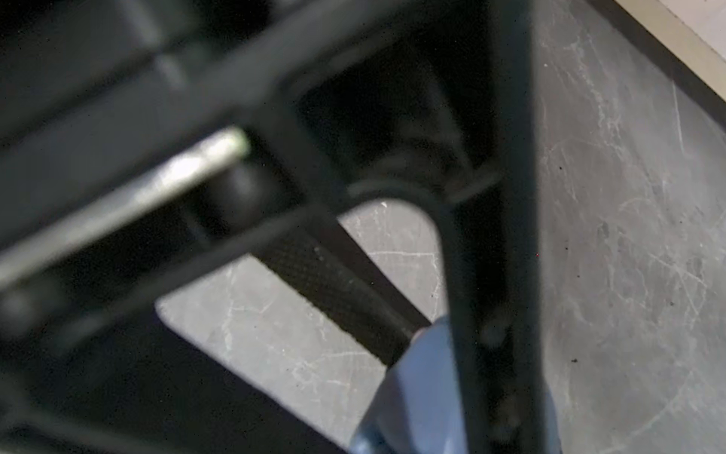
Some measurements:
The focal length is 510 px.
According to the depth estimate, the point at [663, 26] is 210mm from the camera.
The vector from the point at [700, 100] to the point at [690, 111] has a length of 11mm.
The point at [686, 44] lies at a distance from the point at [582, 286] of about 117mm.
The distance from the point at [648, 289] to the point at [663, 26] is 119mm.
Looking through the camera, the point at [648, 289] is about 226mm away.
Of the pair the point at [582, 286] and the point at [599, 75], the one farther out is the point at [599, 75].
